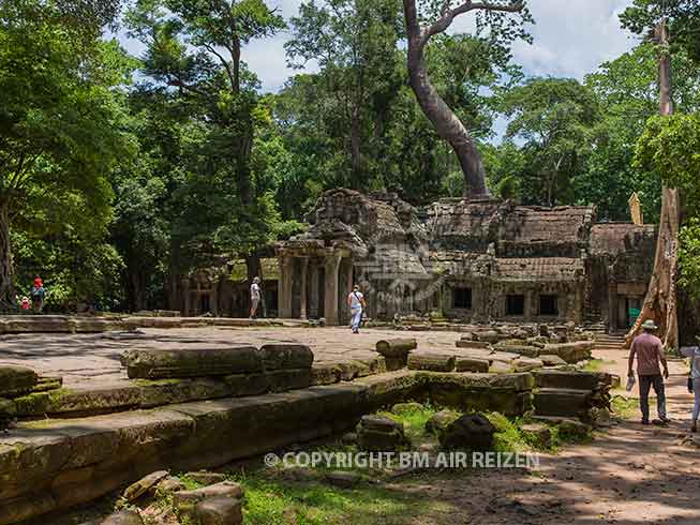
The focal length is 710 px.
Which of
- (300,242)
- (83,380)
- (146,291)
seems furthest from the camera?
(146,291)

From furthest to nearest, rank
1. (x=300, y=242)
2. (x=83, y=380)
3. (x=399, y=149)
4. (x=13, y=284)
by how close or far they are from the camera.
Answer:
1. (x=399, y=149)
2. (x=300, y=242)
3. (x=13, y=284)
4. (x=83, y=380)

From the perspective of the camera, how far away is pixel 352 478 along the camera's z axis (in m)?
6.09

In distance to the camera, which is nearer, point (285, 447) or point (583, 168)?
point (285, 447)

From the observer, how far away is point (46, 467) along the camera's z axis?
174 inches

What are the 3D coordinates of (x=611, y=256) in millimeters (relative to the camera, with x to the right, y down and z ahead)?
(11708, -264, 31178)

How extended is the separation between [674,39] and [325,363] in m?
18.9

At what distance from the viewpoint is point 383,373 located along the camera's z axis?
376 inches

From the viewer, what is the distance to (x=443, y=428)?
761 cm

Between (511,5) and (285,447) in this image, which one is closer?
(285,447)

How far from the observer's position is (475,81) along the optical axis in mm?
50539

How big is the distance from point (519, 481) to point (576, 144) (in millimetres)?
41356

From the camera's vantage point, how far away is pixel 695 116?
13.6m

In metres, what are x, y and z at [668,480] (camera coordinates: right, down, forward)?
(3.13, 2.15, 6.81)

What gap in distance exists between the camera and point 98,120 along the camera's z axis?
1845cm

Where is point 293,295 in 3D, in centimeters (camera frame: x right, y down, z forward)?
(-236, 137, 3026)

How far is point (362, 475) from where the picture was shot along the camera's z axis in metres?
6.42

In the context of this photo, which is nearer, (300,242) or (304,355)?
(304,355)

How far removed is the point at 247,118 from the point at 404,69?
48.8 feet

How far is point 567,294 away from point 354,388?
2486 cm

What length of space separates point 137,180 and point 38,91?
16066mm

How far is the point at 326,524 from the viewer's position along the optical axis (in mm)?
5065

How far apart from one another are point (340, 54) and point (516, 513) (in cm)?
4044
